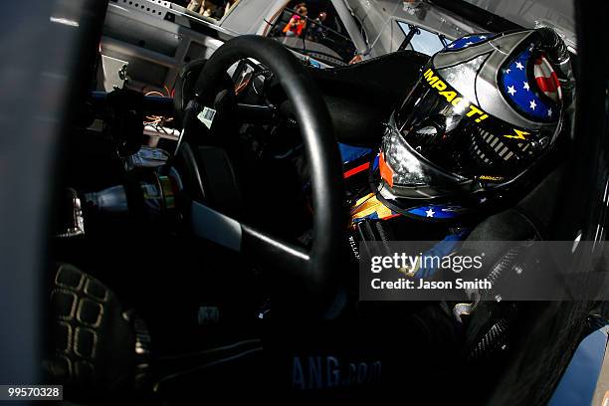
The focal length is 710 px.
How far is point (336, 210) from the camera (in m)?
0.752
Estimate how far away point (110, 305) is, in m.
0.740
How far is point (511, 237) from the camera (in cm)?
106.4
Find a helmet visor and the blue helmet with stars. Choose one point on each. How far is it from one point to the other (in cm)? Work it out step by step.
Helmet visor: pixel (463, 135), depth ≈ 111.4 cm
Blue helmet with stars: pixel (475, 121), depth ≈ 110.5 cm
Difference across the image ≈ 2.6 cm
Depth difference = 111.4 − 110.5 = 0.9 cm
Straight-line distance = √(difference across the image² + depth difference²) = √(2.6² + 0.9²) = 2.8 cm
